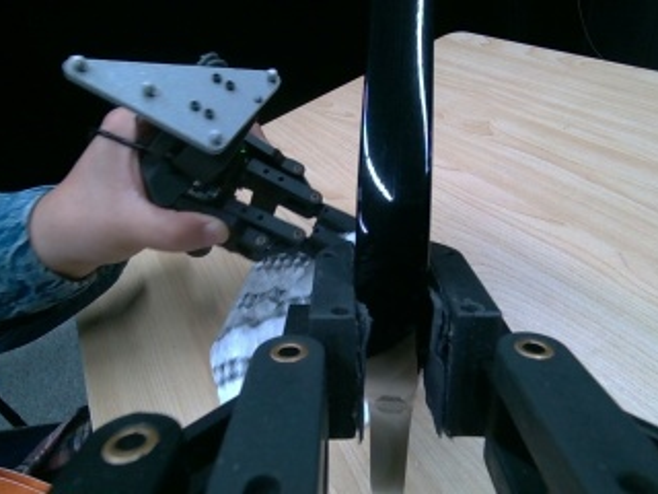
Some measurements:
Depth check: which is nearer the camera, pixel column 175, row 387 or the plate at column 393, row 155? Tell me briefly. The plate at column 393, row 155 is nearer.
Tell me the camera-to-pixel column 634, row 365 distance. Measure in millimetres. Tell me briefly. Close to 237 mm.
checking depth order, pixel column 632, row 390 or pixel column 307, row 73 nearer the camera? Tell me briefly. Pixel column 632, row 390 is closer to the camera.
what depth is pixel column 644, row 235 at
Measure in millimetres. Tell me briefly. It's 298 mm away.
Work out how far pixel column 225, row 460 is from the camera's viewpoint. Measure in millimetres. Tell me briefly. 50 mm.
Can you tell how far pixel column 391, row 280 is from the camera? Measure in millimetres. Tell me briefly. Estimated at 85 mm.
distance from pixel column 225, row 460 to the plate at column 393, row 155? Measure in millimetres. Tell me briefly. Roughly 56 mm.
